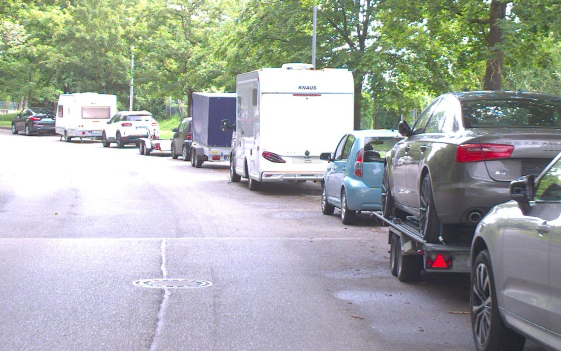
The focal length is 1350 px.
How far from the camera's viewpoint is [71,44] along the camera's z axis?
78.2m

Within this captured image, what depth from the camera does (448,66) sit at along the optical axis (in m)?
41.8

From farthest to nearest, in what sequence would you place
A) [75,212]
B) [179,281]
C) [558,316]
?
[75,212]
[179,281]
[558,316]

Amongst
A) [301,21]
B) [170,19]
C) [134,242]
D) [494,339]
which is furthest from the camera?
[170,19]

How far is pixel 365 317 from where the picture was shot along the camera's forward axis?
11.2 m

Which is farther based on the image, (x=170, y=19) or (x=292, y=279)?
(x=170, y=19)

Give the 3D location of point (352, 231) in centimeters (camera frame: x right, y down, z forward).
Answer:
(108, 83, 2014)

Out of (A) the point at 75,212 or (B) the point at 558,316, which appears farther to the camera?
(A) the point at 75,212

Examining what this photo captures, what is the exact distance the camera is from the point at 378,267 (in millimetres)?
15004

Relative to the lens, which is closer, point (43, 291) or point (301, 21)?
point (43, 291)

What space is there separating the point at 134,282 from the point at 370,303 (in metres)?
2.47

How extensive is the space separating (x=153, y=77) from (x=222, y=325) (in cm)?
5581

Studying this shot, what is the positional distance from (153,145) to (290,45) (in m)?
12.2

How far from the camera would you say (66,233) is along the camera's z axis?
19.6 m

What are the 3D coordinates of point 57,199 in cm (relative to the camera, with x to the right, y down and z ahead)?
(-454, 48, 2751)

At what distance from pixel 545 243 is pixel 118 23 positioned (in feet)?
234

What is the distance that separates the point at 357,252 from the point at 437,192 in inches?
183

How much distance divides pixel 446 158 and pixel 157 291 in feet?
9.80

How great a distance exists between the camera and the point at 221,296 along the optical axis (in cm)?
1231

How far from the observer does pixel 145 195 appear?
95.9 ft

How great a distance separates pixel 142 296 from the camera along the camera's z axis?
12152mm

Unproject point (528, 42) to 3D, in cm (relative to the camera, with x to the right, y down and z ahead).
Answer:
(626, -334, 3402)

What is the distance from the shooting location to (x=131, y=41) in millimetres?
77451
